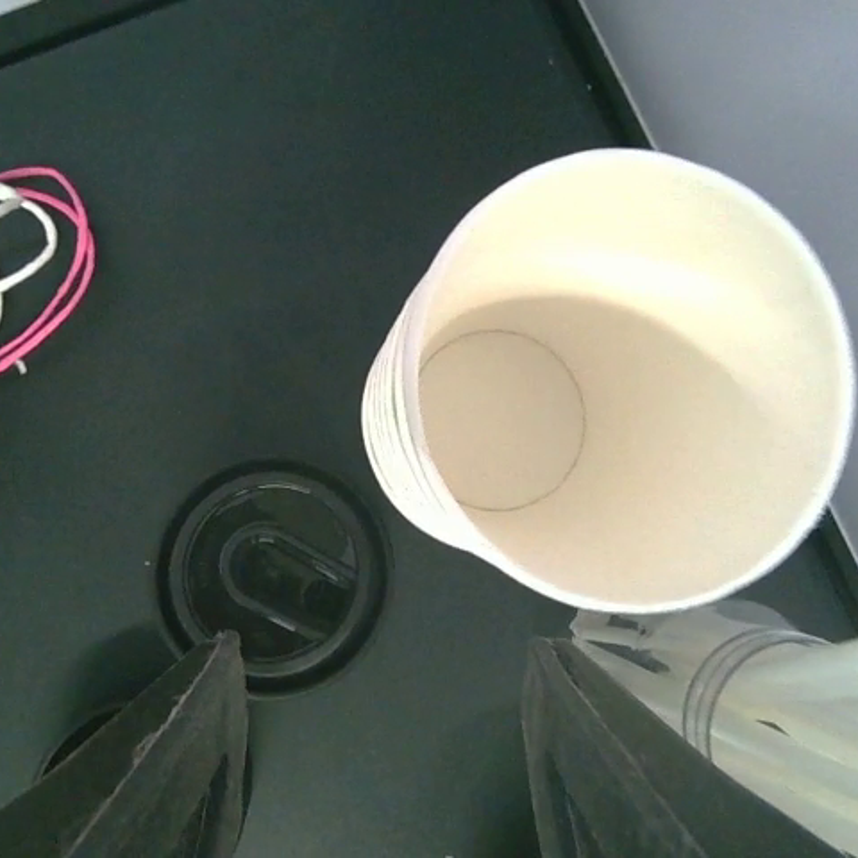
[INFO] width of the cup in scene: 3.4 in
